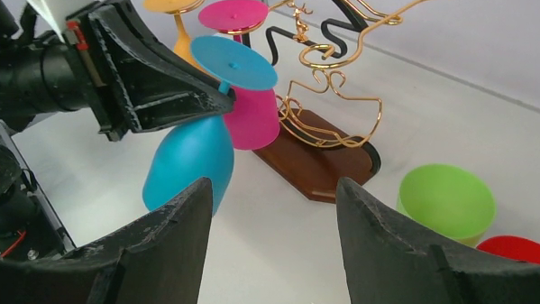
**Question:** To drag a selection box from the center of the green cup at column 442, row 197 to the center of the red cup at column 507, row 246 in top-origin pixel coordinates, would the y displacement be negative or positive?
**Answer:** positive

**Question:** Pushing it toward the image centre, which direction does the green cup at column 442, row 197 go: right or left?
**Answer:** left

